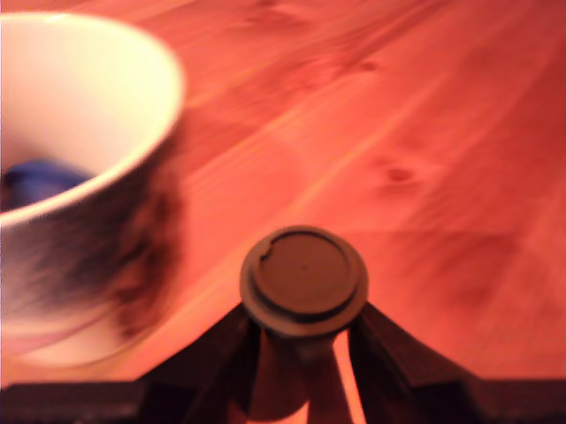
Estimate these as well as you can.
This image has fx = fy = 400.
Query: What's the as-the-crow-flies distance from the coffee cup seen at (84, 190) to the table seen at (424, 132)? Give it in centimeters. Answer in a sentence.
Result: In the real scene, the coffee cup seen at (84, 190) and the table seen at (424, 132) are separated by 19.9 centimeters, point to point.
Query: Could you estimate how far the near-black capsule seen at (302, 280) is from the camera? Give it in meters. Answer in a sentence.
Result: From the viewpoint of this photo, the near-black capsule seen at (302, 280) is 0.100 meters away.
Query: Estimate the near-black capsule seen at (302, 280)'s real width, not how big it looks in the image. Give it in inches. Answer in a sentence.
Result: To grasp the near-black capsule seen at (302, 280), the gripper must open about 1.3 inches.
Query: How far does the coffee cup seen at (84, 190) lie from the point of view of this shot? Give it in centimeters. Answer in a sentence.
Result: From the lens, the coffee cup seen at (84, 190) is about 7.8 centimeters away.
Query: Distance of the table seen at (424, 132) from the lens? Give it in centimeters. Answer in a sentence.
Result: The depth of the table seen at (424, 132) is 23.2 centimeters.
